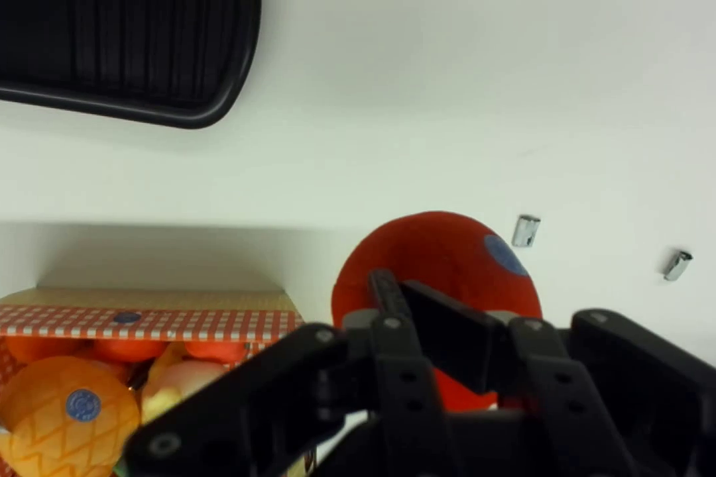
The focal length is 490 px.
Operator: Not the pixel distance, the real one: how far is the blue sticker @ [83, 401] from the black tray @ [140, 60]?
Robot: 24.5 centimeters
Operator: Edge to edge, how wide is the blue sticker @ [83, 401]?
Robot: 2.4 centimeters
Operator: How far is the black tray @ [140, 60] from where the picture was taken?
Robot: 35.2 centimeters
